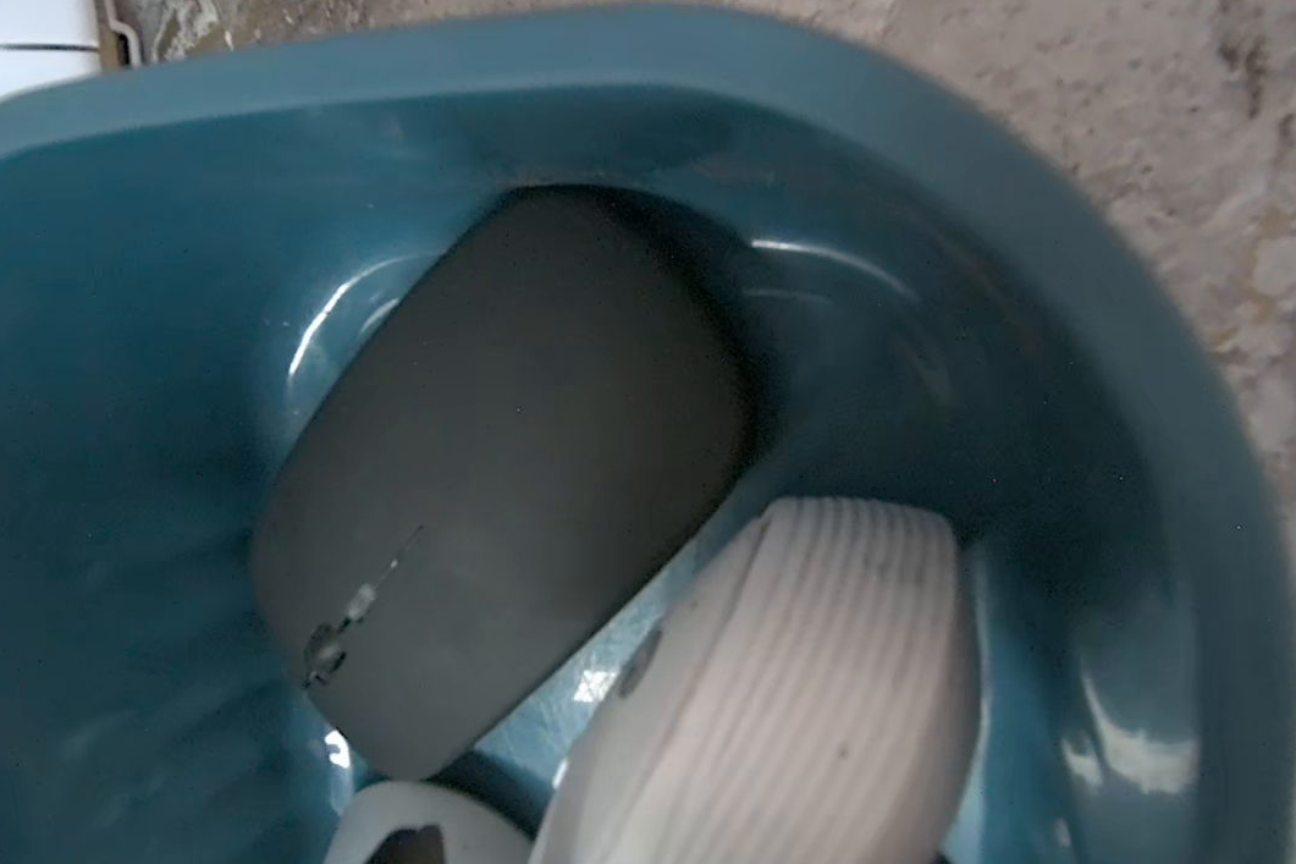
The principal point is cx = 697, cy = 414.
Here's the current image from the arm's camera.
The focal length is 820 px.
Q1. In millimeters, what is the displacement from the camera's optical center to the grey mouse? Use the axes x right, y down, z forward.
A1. (-22, 7, 128)

